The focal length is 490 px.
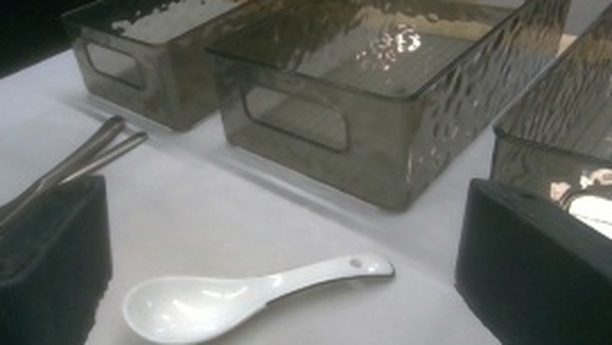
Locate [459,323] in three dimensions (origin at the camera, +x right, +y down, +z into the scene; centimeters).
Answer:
(6.9, 6.9, 23.6)

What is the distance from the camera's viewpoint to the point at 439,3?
1.597 feet

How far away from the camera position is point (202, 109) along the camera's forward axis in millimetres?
395

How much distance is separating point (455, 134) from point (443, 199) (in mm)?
42

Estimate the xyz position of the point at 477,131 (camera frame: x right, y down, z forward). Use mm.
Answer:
(113, -27, 347)

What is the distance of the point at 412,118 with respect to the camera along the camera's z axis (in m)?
0.258

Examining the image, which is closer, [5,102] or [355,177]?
[355,177]

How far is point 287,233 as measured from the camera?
290 mm

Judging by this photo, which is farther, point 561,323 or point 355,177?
point 355,177

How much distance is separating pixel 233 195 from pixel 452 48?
267mm

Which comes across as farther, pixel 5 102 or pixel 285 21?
pixel 5 102

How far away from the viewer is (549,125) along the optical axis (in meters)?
0.296

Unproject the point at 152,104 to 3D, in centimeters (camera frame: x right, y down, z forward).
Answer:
(-12.6, -5.6, 39.0)

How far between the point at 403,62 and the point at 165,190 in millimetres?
247

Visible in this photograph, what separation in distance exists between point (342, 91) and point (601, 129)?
187 mm

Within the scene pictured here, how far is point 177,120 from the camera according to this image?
0.383 m

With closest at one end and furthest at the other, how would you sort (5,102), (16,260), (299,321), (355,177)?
1. (16,260)
2. (299,321)
3. (355,177)
4. (5,102)

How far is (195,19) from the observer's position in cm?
53.7

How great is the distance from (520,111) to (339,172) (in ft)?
0.342

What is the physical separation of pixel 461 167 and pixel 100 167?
255mm

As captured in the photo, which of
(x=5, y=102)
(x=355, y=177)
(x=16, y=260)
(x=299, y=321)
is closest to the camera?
(x=16, y=260)

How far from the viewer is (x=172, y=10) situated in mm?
512

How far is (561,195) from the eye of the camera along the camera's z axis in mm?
216
